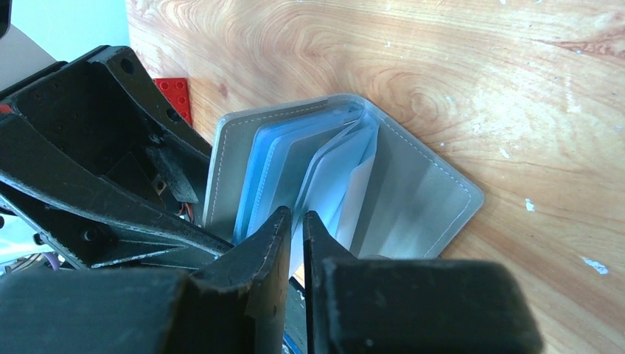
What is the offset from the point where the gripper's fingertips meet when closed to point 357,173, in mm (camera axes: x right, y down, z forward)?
(30, -19, 10)

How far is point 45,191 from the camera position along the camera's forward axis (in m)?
0.121

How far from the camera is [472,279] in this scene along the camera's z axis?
33mm

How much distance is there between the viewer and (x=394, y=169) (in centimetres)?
15.8

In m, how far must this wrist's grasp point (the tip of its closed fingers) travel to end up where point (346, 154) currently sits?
0.036

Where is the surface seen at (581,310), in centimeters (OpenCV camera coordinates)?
(9.6, 4.8, 11.0)

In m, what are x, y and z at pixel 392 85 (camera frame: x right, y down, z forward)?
(0.040, -0.043, 0.151)

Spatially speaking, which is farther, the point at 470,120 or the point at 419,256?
the point at 419,256

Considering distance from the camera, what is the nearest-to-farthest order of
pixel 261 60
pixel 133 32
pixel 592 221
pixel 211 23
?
1. pixel 592 221
2. pixel 261 60
3. pixel 211 23
4. pixel 133 32

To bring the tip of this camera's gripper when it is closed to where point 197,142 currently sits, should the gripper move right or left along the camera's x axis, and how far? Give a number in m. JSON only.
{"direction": "left", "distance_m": 0.056}

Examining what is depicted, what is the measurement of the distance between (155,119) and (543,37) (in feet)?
0.555

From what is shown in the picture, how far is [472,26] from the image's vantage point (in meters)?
0.119

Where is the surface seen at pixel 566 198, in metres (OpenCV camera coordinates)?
(0.088, 0.008, 0.107)

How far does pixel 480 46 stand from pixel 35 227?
0.643 feet

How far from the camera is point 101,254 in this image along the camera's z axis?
15.7 cm

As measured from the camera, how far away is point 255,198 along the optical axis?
0.142m

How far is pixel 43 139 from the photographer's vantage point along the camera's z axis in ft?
0.410

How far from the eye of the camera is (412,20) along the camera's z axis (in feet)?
0.447

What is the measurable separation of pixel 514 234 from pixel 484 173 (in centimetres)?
2.6

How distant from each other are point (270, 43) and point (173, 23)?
19.9 centimetres

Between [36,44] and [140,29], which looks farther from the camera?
[140,29]

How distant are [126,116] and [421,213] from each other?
16.2 centimetres

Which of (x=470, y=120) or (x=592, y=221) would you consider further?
(x=470, y=120)

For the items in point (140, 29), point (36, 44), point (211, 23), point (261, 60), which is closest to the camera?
point (36, 44)

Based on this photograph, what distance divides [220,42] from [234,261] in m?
0.243

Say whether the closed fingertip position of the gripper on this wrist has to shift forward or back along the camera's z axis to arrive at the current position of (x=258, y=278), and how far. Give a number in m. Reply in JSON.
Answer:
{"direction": "back", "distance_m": 0.078}

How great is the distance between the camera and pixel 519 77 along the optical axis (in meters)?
0.110
